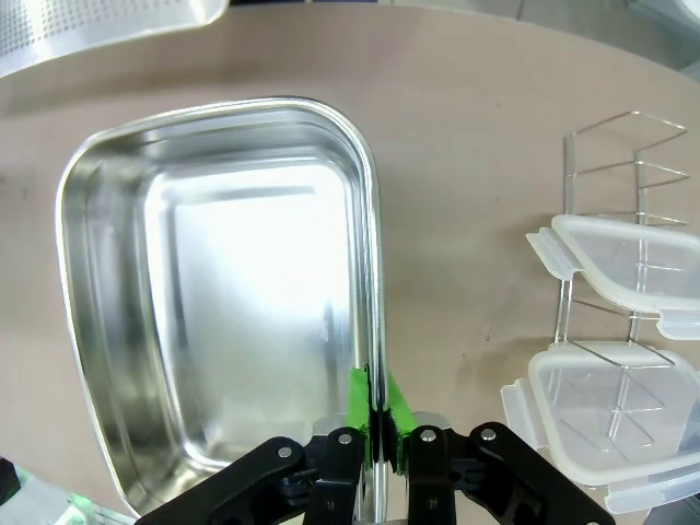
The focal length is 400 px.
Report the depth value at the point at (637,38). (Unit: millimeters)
1074 mm

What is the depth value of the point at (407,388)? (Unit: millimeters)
343 mm

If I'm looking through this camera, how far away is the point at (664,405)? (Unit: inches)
12.8 in

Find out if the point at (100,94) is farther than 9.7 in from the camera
Yes

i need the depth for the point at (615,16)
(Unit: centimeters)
107.5 cm

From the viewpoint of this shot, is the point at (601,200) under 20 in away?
Yes

